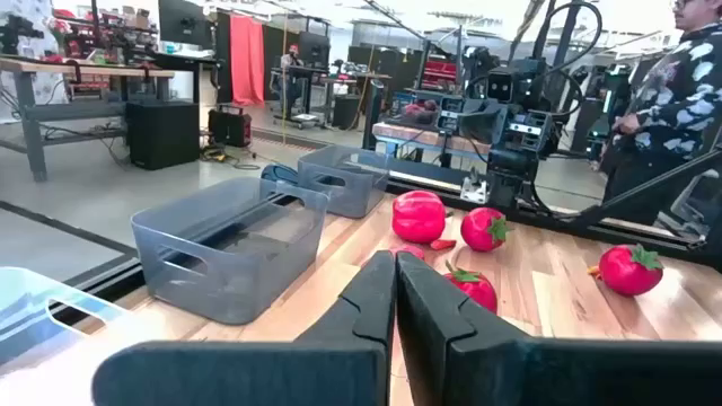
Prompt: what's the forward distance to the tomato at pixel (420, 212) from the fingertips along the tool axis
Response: approximately 411 mm

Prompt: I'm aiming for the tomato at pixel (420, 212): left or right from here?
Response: right

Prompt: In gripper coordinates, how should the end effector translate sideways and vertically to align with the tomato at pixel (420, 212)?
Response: right by 72 mm, then down by 139 mm

